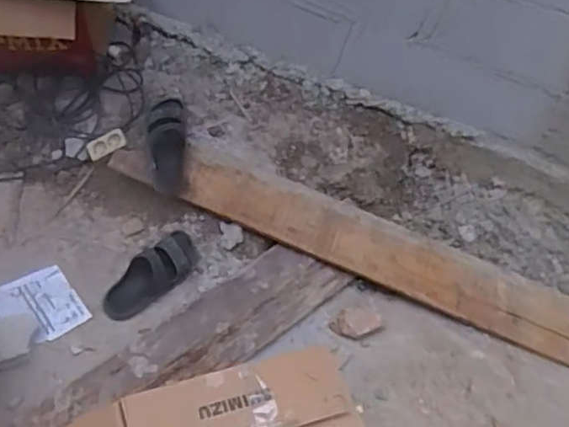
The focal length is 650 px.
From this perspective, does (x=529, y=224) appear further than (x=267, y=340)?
Yes

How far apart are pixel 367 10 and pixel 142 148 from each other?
2.179ft

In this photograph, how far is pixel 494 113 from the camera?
70.38 inches

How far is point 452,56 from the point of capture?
169.1 cm

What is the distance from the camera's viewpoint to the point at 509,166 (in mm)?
1883

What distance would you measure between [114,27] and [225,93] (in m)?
0.375

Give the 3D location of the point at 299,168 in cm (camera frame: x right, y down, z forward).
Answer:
(2.8, -12.1, 174.4)

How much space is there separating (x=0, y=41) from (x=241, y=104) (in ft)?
2.175

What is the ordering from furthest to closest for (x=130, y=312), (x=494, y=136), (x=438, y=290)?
1. (x=494, y=136)
2. (x=438, y=290)
3. (x=130, y=312)

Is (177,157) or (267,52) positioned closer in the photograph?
(177,157)

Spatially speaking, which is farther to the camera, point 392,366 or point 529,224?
point 529,224

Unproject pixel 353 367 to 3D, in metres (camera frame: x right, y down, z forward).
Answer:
(0.145, 0.350, 1.540)

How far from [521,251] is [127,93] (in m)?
1.126

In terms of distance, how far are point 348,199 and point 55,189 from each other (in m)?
0.763

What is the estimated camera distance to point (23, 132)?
166.7 cm

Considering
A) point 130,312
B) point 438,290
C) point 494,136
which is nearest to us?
point 130,312

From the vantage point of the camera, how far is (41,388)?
1332mm

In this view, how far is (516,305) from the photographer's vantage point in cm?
171.0

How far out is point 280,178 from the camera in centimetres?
171.3

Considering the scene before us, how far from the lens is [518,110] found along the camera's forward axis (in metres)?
1.766

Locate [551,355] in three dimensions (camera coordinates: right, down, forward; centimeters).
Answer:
(61.1, 33.2, 165.9)

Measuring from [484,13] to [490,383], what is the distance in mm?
852

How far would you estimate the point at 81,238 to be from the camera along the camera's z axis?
1.568 meters
